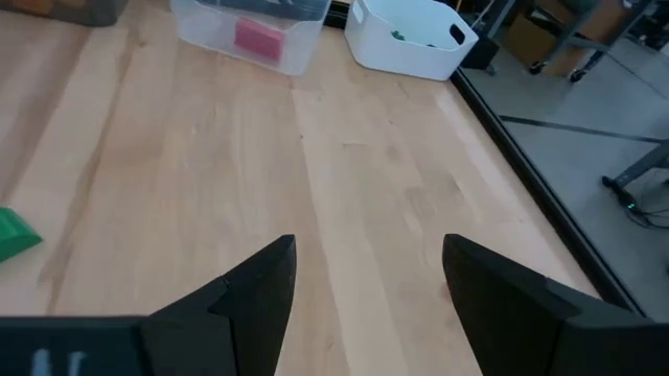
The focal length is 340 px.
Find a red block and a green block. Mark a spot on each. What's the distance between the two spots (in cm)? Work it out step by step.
Red block: pixel (258, 40), depth ~ 41.4 cm
Green block: pixel (19, 236), depth ~ 21.1 cm
Difference across the image ~ 23.7 cm
Depth difference = 41.4 - 21.1 = 20.3 cm
Distance = sqrt(difference across the image**2 + depth difference**2) = sqrt(23.7**2 + 20.3**2) = 31.2 cm
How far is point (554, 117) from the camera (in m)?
2.613
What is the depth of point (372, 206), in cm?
33.6
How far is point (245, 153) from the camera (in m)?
0.332
